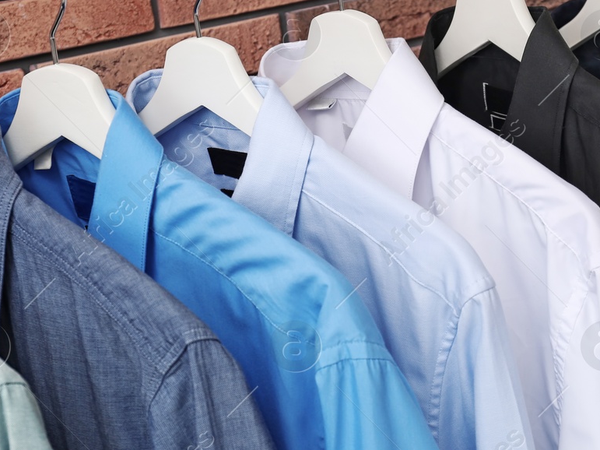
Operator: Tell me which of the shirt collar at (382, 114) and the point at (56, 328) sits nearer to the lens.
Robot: point at (56, 328)
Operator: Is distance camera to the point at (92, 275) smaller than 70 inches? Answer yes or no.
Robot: Yes.
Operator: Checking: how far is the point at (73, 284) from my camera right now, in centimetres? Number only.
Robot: 88.9
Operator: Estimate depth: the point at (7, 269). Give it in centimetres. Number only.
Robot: 92.3
